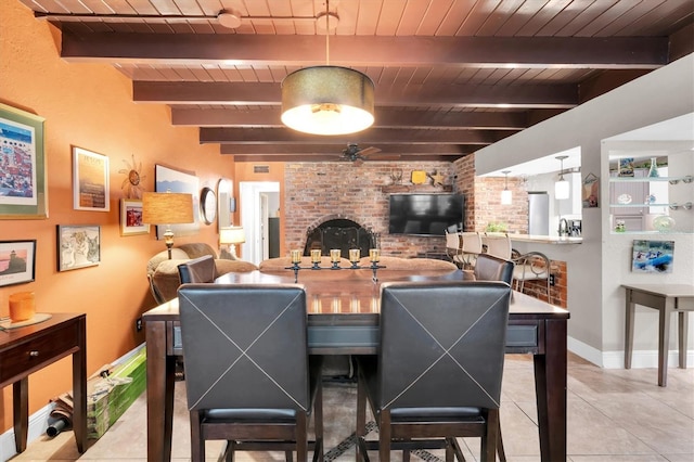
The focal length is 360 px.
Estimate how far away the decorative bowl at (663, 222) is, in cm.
294.3
